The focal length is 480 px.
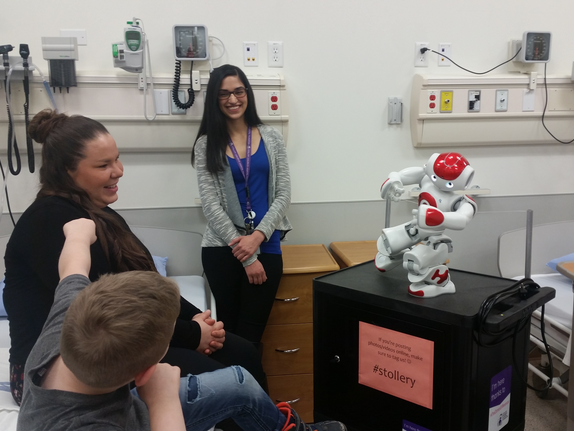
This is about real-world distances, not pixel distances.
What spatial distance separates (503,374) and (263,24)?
1880mm

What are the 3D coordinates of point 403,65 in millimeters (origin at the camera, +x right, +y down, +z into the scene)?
(599, -772, 2457)

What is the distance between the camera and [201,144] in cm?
213

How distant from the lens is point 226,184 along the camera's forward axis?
6.88ft

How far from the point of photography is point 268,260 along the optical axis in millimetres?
2073

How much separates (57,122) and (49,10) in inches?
49.7

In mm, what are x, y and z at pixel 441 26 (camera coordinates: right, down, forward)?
(793, -969, 2434)

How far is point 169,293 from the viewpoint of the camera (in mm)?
882

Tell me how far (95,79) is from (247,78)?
69cm

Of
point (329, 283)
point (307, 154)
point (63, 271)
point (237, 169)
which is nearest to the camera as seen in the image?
point (63, 271)

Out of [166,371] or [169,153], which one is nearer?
[166,371]

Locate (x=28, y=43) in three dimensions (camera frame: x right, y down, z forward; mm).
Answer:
(-1173, -780, 2267)

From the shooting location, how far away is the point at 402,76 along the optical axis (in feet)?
8.09

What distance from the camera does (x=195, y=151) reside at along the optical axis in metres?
2.14

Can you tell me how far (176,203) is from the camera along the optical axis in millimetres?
2461

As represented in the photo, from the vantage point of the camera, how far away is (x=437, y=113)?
7.89ft

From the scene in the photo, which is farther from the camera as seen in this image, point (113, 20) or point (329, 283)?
point (113, 20)

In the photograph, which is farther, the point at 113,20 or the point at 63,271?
the point at 113,20

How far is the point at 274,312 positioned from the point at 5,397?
1.02 meters

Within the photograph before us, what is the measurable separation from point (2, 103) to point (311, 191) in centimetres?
148

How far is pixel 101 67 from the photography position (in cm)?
232

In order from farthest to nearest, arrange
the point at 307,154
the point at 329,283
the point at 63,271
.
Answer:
the point at 307,154 → the point at 329,283 → the point at 63,271

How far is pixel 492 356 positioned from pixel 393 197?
51 centimetres
